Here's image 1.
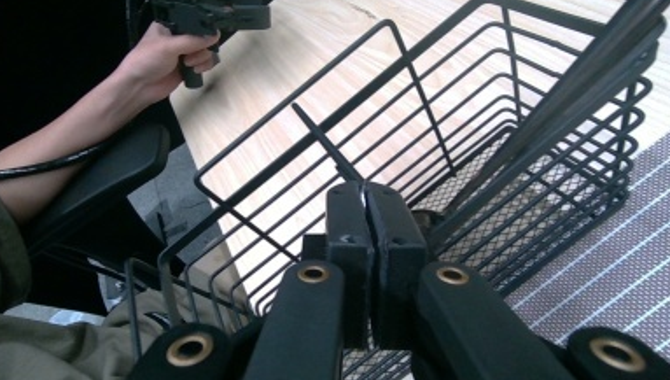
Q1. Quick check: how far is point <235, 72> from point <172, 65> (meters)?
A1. 0.089

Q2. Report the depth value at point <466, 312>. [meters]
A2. 0.061

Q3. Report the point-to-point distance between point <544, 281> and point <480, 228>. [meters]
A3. 0.048

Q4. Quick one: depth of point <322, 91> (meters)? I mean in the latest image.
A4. 0.395

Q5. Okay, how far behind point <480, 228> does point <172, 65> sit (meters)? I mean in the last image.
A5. 0.178

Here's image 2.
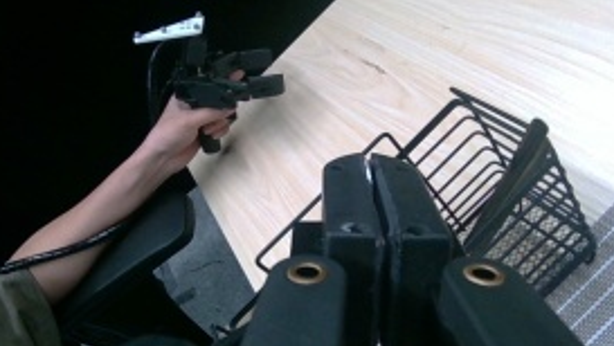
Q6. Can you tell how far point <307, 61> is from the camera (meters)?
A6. 0.670

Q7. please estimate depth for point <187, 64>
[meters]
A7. 0.556

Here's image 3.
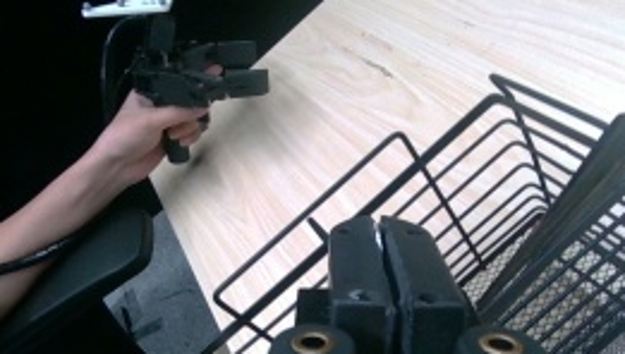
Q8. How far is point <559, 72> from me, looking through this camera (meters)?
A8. 0.397

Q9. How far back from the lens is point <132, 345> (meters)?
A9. 0.621

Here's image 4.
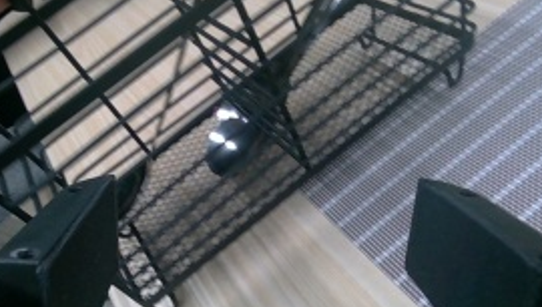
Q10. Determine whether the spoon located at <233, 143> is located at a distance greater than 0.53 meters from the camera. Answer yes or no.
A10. No

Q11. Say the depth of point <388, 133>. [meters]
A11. 0.243

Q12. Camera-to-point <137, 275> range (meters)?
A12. 0.234

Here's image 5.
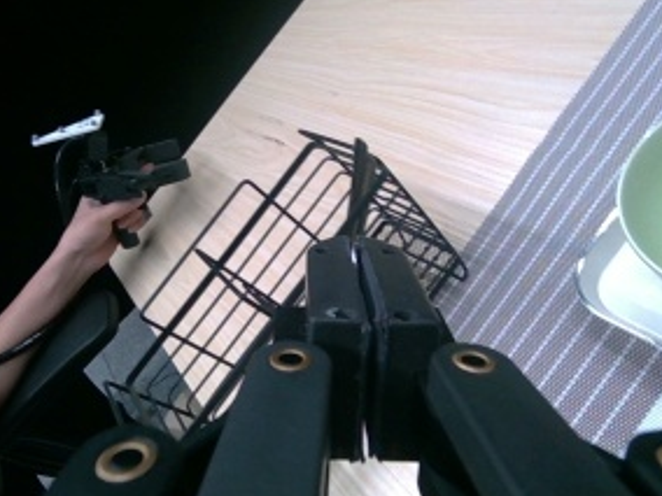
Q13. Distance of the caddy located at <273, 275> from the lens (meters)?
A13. 0.489

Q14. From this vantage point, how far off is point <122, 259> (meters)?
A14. 0.697

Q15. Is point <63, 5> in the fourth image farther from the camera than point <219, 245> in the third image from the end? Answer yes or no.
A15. No

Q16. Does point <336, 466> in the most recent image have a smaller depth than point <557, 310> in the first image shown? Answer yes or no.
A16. No

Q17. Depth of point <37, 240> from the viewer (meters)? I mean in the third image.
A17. 0.511

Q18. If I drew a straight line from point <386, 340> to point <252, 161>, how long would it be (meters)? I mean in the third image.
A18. 0.469

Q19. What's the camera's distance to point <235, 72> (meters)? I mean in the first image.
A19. 0.499

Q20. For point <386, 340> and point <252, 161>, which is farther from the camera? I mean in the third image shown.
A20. point <252, 161>

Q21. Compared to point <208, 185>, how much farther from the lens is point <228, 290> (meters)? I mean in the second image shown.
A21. 0.879

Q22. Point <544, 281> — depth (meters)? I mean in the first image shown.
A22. 0.222

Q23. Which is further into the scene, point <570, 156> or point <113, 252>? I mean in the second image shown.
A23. point <113, 252>

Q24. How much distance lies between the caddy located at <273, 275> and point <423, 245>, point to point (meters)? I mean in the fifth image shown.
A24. 0.156

